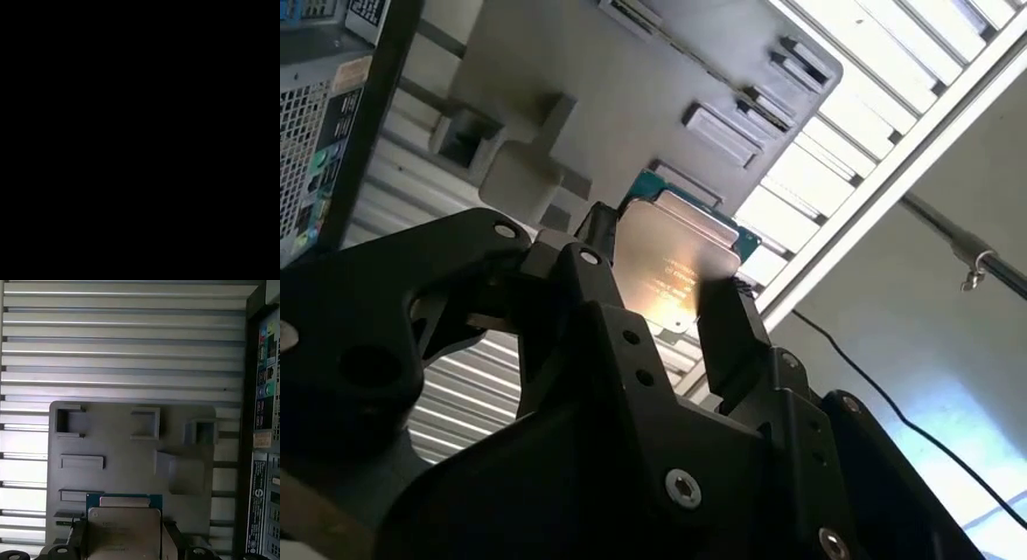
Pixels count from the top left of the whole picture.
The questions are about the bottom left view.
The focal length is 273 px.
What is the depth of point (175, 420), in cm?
35.5
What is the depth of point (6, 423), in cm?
37.3
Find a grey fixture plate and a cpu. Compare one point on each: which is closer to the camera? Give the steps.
Grey fixture plate: at (137, 466), depth ≈ 35.8 cm
Cpu: at (123, 538), depth ≈ 15.7 cm
Compare the depths: 15.7 < 35.8
Closer to the camera: cpu
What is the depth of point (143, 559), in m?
0.157
